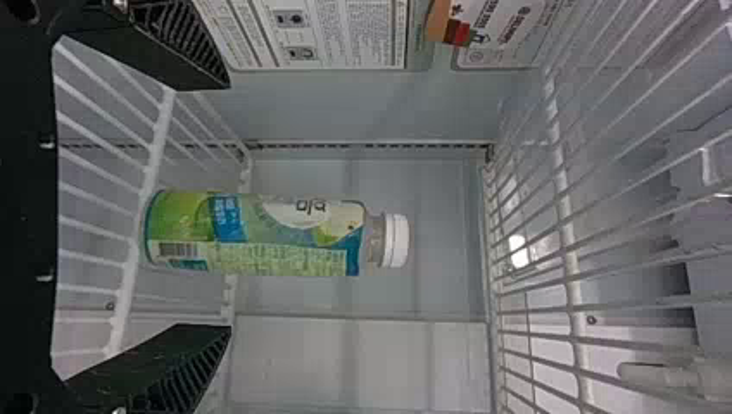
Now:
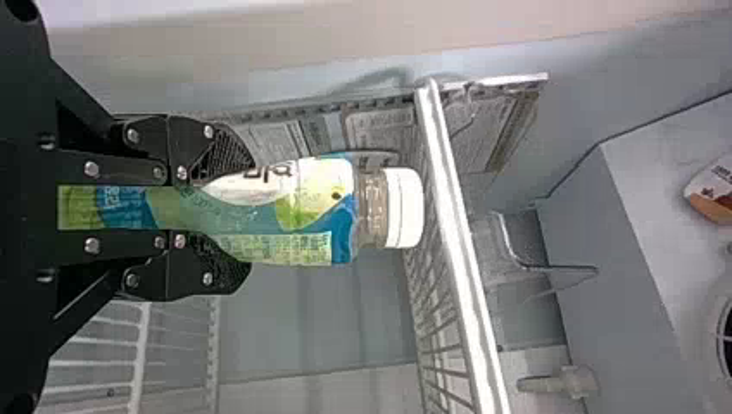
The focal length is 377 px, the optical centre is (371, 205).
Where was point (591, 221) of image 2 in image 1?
out of view
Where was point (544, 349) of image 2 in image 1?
[660, 329]
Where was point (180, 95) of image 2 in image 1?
out of view
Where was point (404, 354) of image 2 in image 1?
[471, 310]
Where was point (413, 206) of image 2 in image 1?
moved
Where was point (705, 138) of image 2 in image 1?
out of view
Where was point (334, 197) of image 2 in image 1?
moved
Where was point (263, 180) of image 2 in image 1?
moved
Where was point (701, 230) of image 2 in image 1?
out of view
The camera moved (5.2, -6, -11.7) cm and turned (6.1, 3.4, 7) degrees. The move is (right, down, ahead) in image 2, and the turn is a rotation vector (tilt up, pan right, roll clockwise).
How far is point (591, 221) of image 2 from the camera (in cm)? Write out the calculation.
In image 1: out of view, so can't triangulate
Depth by eye: about 41.6 cm
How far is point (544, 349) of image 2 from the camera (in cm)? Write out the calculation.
In image 1: (660, 329)
Lens distortion: small
Without the rotation = (660, 329) rotated by (-6.1, -3.4, -7) degrees = (650, 333)
Shift in x = 650 - 544 = 106 px
Pixels from centre = 650 - 371 = 279 px
Depth = (focal length * move right - pixels from centre * move ahead) / shift = (377 * 5.2 - 279 * (-11.7)) / 106 = (1960.4 - (-3264.3)) / 106 = 5224.7 / 106 = 49.3 cm
